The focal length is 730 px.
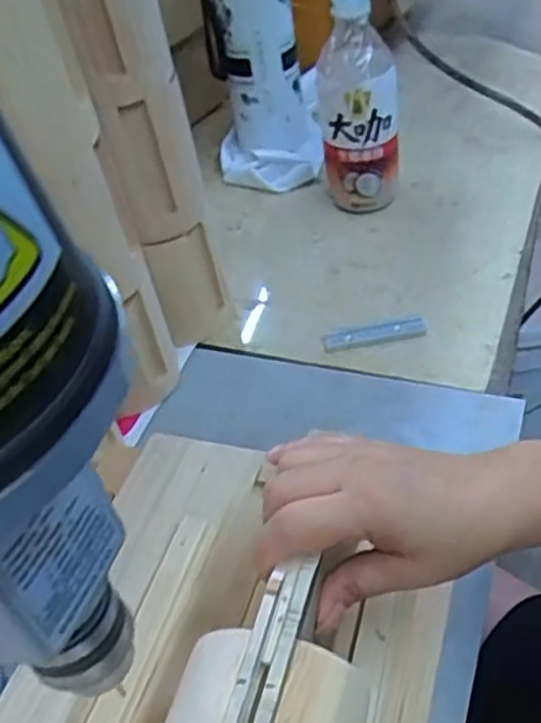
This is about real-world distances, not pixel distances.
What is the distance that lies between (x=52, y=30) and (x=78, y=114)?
43 millimetres

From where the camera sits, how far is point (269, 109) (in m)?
0.732

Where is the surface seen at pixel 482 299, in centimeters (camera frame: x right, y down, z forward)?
(17.1, -5.0, 58.0)

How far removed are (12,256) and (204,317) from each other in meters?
0.451

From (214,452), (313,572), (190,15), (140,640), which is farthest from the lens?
(190,15)

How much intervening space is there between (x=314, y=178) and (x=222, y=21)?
6.22 inches

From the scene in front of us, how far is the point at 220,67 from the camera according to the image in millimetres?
721

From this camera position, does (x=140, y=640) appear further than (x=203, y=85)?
No

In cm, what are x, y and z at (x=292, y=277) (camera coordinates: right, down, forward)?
(1.9, -7.1, 62.9)

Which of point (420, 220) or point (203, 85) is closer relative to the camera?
point (420, 220)

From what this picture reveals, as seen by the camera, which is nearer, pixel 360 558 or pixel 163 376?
pixel 360 558

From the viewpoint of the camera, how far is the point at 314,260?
64.3 cm

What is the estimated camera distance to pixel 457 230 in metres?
0.653

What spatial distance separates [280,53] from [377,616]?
0.539m

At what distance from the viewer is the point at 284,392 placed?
0.545 m

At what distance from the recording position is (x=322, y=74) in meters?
0.615

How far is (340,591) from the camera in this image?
1.059 ft

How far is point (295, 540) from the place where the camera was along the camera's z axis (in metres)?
0.305

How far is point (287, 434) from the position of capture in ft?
1.688

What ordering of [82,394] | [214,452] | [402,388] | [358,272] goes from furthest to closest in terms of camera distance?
1. [358,272]
2. [402,388]
3. [214,452]
4. [82,394]

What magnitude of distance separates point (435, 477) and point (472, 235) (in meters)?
0.390

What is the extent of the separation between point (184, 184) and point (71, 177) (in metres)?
0.107

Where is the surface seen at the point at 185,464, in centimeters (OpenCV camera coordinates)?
(-5.3, 6.5, 47.1)
